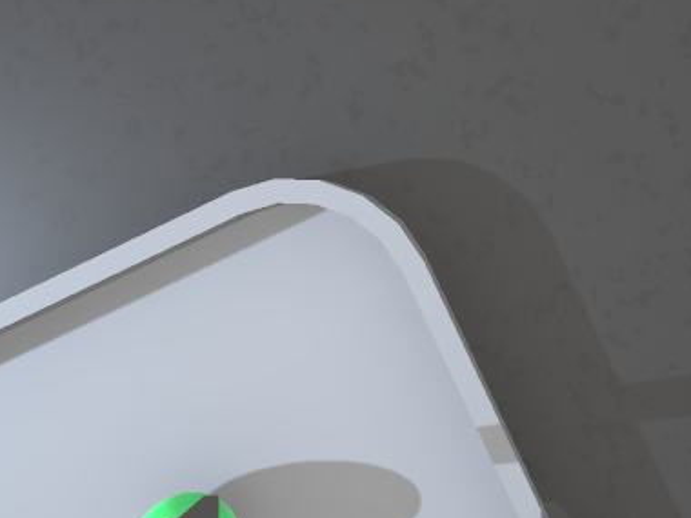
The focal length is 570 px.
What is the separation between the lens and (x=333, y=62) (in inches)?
7.56

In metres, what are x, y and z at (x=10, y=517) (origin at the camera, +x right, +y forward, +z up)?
(-0.118, 0.226, -0.092)

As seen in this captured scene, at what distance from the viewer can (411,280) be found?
176 mm

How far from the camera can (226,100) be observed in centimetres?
20.0

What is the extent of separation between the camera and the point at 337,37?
191mm

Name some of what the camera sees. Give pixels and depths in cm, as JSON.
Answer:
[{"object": "tray", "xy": [213, 400], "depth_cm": 20.9}]

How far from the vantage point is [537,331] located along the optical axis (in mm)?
191

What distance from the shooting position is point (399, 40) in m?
0.188

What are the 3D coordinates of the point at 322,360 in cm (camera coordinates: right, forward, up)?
(-0.7, 20.1, -3.5)

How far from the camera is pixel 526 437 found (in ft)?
0.642

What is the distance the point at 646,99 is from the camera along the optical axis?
0.579 feet
